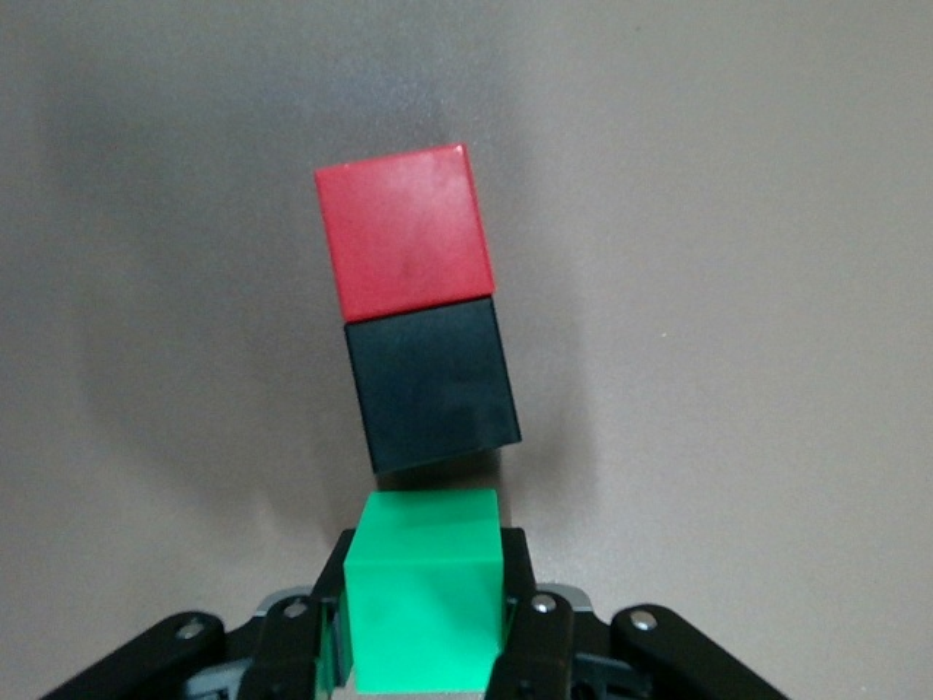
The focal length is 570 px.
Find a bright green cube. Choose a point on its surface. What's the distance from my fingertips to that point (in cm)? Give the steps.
Where the fingertips would meet: at (433, 557), depth ~ 16.4 cm
Bright green cube: at (423, 568), depth ~ 11.9 cm
Ahead = object depth - fingertip depth = 11.9 - 16.4 = -4.5 cm
Right of the fingertips ~ 0.1 cm
Down from the fingertips ~ -1.4 cm
Straight-line distance = sqrt(ahead**2 + right**2 + down**2) = sqrt((-4.5)**2 + 0.1**2 + (-1.4)**2) = 4.7 cm
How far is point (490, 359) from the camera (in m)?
0.126
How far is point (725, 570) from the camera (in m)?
0.170
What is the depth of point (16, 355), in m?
0.153
